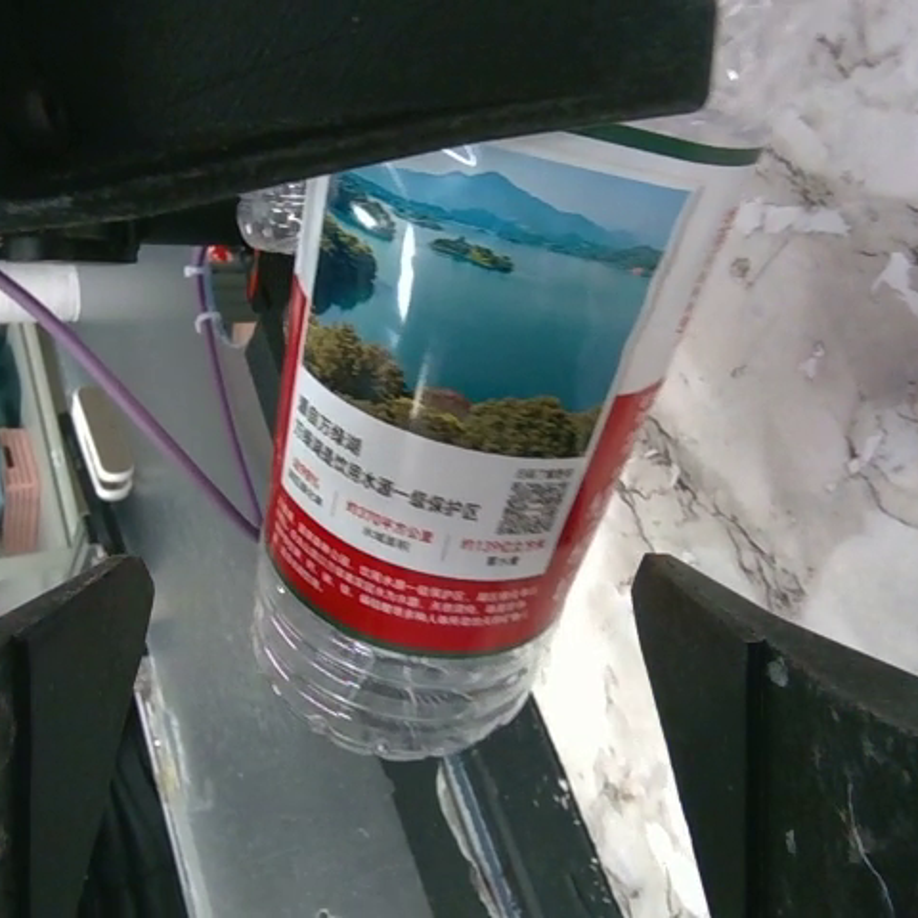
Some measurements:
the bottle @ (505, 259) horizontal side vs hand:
Right
